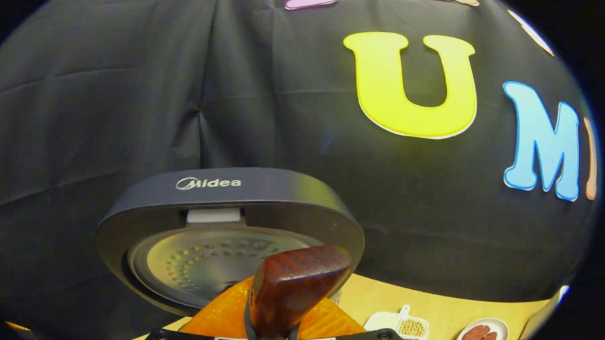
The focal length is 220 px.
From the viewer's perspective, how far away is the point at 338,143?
578mm

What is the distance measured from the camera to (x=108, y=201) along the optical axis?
481mm

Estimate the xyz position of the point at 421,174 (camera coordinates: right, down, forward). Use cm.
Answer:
(30.6, 0.5, 49.5)

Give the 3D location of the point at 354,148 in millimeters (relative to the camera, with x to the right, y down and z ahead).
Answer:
(139, -64, 561)

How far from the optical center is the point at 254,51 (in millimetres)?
630

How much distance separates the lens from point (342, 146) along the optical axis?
1.883 feet

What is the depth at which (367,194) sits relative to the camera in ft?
1.860

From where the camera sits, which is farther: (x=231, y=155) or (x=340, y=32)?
(x=231, y=155)

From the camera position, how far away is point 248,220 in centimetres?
11.6

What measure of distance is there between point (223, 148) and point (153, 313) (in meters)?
0.875

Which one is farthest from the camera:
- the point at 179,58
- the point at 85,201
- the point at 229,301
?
the point at 179,58

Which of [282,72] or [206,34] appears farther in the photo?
[206,34]

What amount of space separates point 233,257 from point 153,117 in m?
0.682

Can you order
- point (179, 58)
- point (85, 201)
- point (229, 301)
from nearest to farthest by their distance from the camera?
1. point (229, 301)
2. point (85, 201)
3. point (179, 58)

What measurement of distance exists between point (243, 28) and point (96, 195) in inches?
33.21

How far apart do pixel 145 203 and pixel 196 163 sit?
0.708 m

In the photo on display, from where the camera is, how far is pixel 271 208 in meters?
0.114

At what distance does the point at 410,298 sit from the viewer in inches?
16.98

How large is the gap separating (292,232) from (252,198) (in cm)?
3.8

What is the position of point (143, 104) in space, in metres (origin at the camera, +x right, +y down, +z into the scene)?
(-0.522, -0.271, 0.557)

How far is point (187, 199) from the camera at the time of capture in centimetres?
10.5

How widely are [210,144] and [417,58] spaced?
75.9 centimetres

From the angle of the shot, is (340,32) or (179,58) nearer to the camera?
(340,32)
